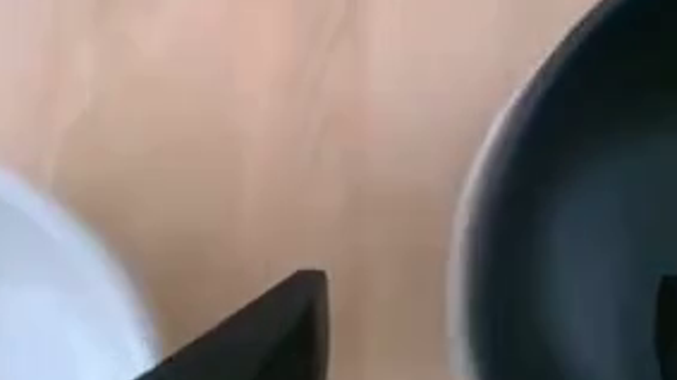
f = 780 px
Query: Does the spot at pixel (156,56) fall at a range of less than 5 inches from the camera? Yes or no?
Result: no
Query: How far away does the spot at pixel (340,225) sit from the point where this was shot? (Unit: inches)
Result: 10.4 inches
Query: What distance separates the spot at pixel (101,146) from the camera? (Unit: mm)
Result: 271 millimeters
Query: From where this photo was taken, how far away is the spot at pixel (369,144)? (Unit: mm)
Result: 266 millimeters
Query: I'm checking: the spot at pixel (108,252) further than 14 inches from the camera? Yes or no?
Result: no
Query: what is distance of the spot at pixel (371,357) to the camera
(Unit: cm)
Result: 26.2 centimeters
